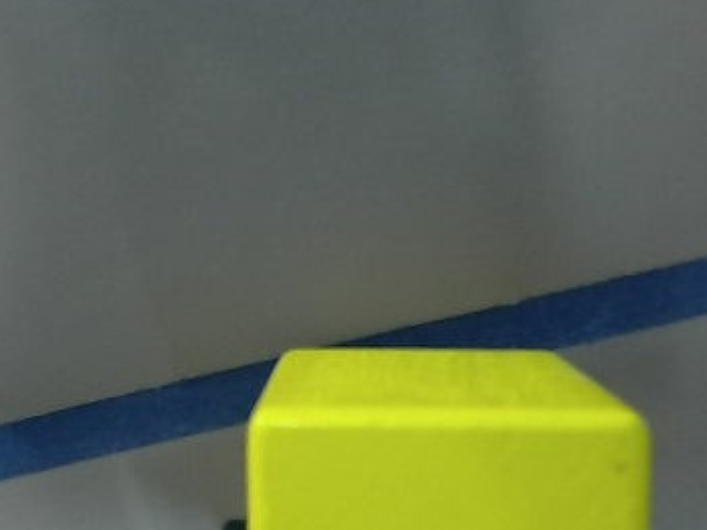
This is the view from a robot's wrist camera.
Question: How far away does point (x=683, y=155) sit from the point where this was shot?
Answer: Looks like 16.9 centimetres.

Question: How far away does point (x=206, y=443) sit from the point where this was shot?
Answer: Looks like 16.8 centimetres.

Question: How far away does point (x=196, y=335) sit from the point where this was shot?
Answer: Looks like 16.8 centimetres.

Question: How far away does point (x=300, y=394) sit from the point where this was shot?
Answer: Looks like 12.3 centimetres.

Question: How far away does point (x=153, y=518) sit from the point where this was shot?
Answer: Looks like 16.9 centimetres.

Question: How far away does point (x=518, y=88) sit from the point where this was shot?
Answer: Looks like 16.7 centimetres.

